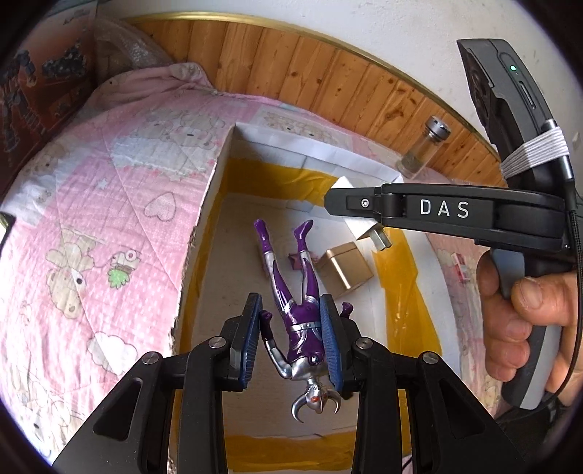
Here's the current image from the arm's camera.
Quick one: depth of the spot at pixel (309, 371)? Measure in cm. Answer: 9.6
Taking the spot at pixel (459, 326) as the reference, how far behind it is the spot at pixel (374, 147) in depth? Measure in cm. Answer: 24.4
Can you tell if the spot at pixel (253, 148) is more than 44cm away from the camera? Answer: nope
Depth-wise, how much farther is the spot at pixel (308, 96) than the spot at pixel (206, 346)? Measure in cm. Answer: 42.8
What's the distance from my viewpoint to the spot at pixel (175, 344)? Measure in cm. Answer: 9.6
I'd like to know the distance between the spot at pixel (206, 346) and the spot at pixel (459, 326). Measure in cm. Answer: 44.3
